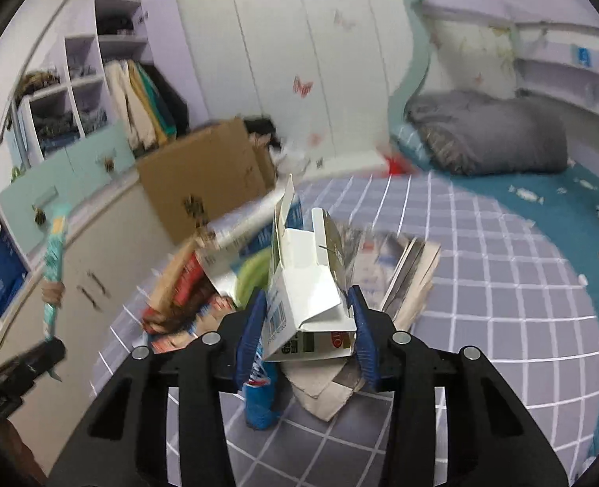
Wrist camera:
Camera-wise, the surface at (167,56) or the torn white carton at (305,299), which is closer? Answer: the torn white carton at (305,299)
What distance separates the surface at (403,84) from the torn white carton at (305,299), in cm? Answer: 158.8 centimeters
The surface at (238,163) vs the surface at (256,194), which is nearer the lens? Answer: the surface at (238,163)
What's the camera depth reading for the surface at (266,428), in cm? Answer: 13.3 centimeters
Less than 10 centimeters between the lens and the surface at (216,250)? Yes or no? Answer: no
